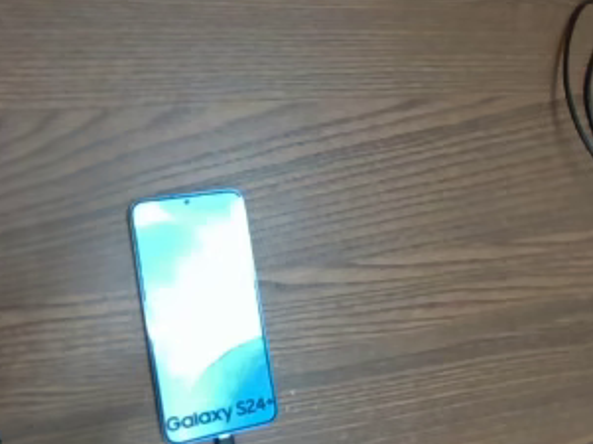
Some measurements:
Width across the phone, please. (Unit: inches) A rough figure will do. 3 in.
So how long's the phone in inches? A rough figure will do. 6 in.
